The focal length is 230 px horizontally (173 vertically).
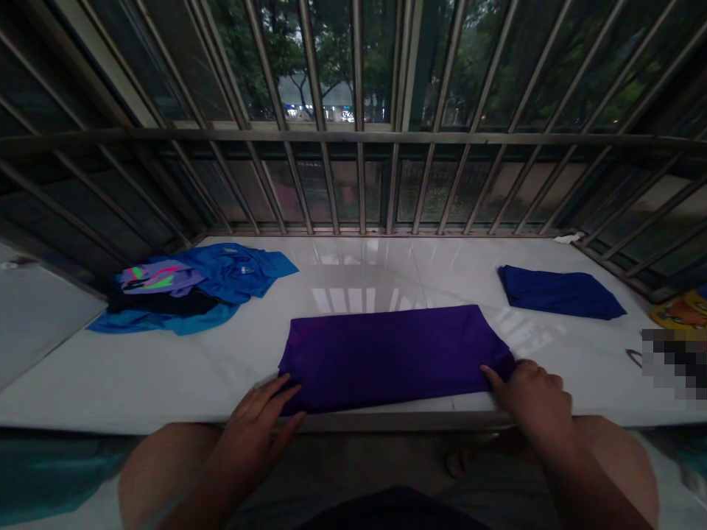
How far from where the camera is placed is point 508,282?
1.979 ft

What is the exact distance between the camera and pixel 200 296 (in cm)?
60.8

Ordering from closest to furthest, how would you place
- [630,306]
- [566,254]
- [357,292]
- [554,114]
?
[554,114], [630,306], [566,254], [357,292]

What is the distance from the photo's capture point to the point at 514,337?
126.6cm

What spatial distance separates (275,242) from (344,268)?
33.3 centimetres

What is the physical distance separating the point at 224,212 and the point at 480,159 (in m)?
0.902

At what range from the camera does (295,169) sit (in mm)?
682

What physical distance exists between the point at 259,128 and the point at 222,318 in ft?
2.126

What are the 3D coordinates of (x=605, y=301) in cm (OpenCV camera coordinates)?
(63.3, 12.3, 51.4)

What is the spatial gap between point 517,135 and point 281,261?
2.718 ft

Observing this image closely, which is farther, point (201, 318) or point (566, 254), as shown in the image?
point (566, 254)

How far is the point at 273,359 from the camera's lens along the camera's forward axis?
550mm

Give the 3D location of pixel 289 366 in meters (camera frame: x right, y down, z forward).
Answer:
(-0.122, 0.261, 0.473)

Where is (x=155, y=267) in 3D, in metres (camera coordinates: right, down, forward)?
(-0.500, 0.006, 0.637)

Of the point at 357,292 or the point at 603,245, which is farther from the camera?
the point at 357,292

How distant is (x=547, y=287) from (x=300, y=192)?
0.816 meters

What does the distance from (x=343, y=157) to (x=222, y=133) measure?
1.021 ft

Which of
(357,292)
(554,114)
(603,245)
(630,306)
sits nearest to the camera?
(554,114)

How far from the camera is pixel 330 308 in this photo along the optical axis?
1417 millimetres

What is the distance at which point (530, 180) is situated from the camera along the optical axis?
2.167ft

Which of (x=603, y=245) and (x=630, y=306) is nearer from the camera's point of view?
(x=630, y=306)

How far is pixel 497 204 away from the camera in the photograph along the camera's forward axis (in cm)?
74.1

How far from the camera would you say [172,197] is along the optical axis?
2.685 ft
